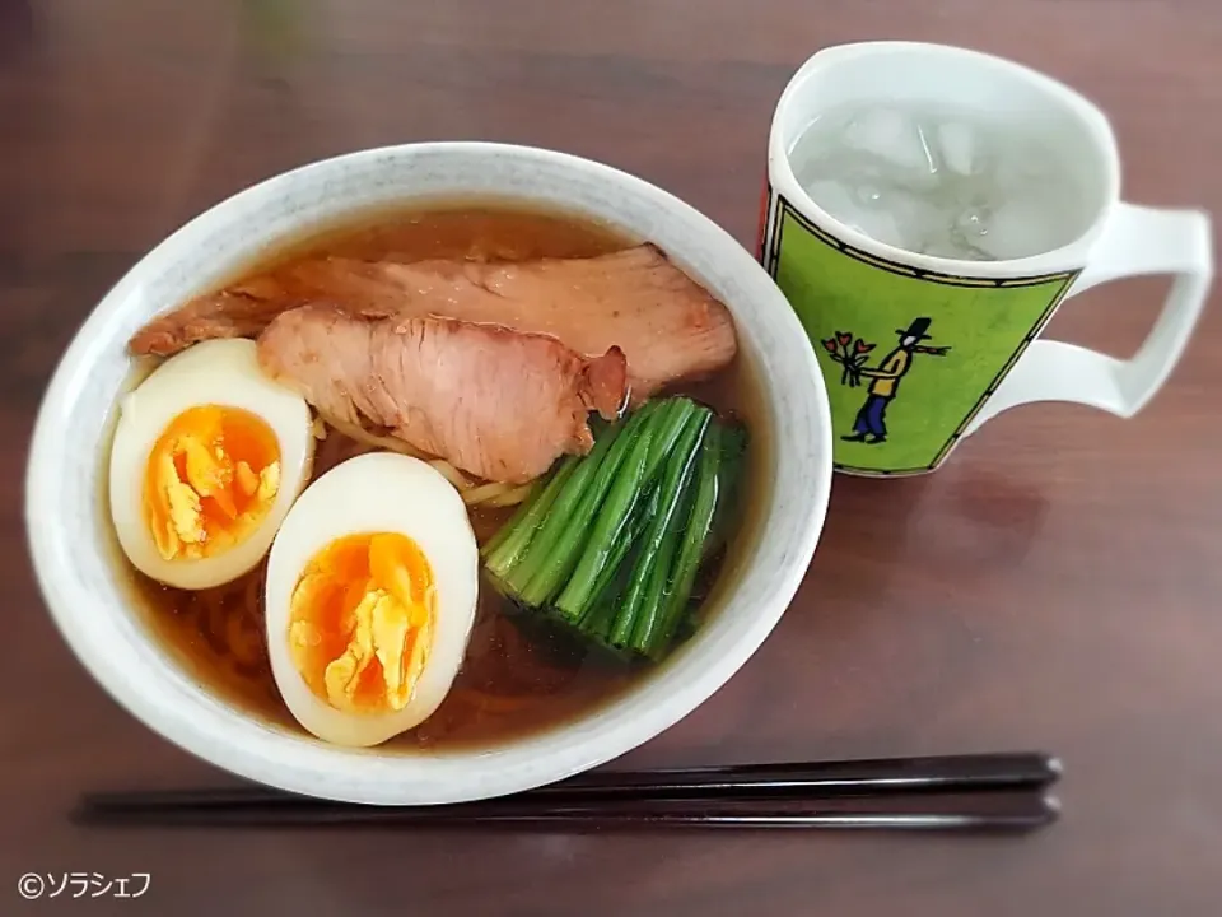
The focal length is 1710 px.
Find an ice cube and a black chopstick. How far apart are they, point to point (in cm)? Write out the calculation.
Ice cube: pixel (857, 210), depth ~ 36.1 cm
Black chopstick: pixel (639, 799), depth ~ 35.0 cm
Offset across the image ~ 13.0 cm
Depth offset = 36.1 - 35.0 = 1.1 cm
Distance = sqrt(offset across the image**2 + depth offset**2) = sqrt(13.0**2 + 1.1**2) = 13.0 cm
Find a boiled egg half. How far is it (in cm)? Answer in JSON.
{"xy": [371, 597], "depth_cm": 34.6}
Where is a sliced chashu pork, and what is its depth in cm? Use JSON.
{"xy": [493, 296], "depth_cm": 39.2}
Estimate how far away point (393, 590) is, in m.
0.35
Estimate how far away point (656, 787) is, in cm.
35.0
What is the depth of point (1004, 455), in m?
0.40
